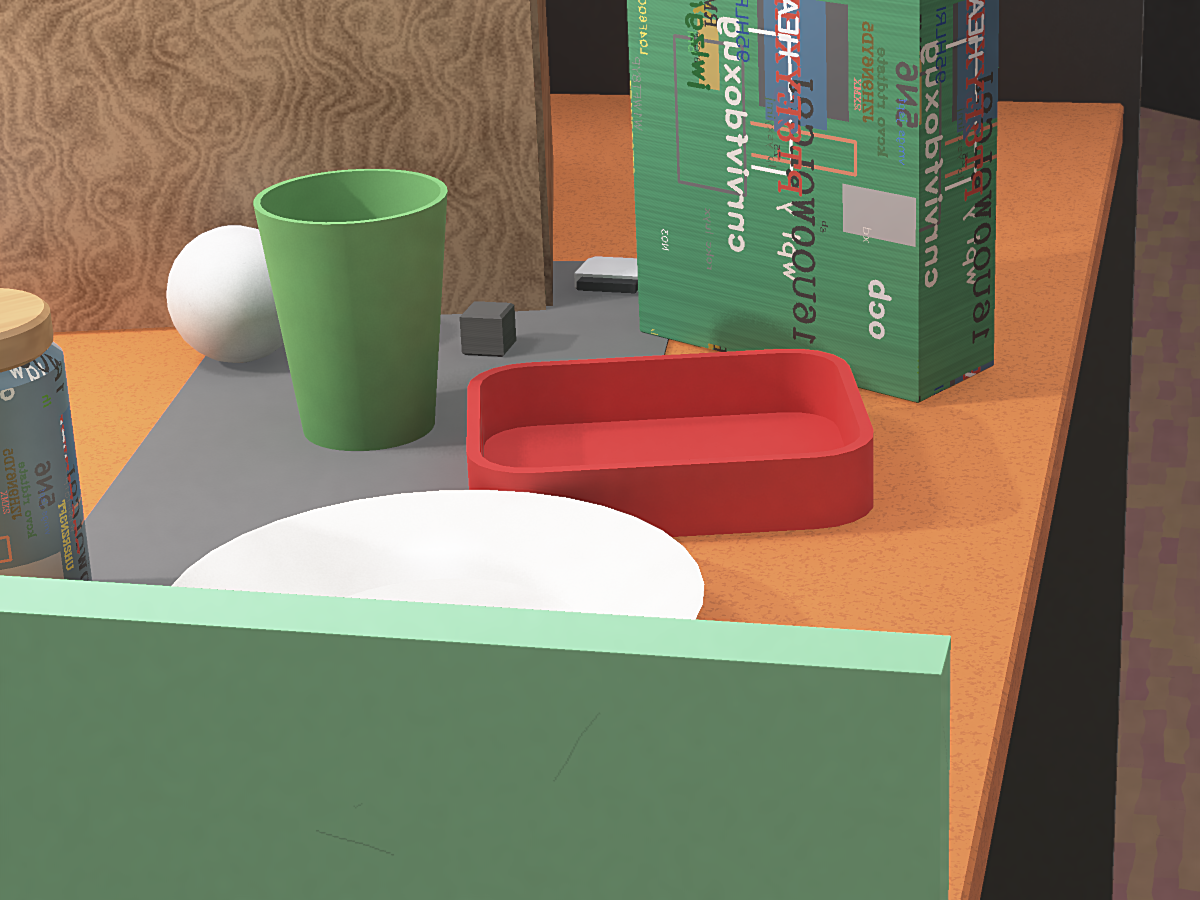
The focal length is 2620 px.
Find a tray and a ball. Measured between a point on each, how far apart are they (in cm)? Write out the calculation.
Tray: pixel (681, 427), depth ≈ 117.0 cm
Ball: pixel (225, 296), depth ≈ 124.3 cm
Gap in the image plane ≈ 22.3 cm
Depth gap = 124.3 - 117.0 = 7.3 cm
Distance = √(gap in the image plane² + depth gap²) = √(22.3² + 7.3²) = 23.5 cm
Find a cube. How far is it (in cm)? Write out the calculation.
Pixel: (488, 329)
Edges: (460, 329), (515, 329)
Apparent span = 515 - 460 = 55 px
Physical span ≈ 2.7 cm
Depth = focal length × physical span / apparent span = 2620 × 2.7 / 55 = 128.6 cm
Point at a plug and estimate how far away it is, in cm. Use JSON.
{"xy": [607, 275], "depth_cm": 135.9}
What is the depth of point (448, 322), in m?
1.327
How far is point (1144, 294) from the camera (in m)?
4.027
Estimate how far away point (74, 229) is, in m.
1.318
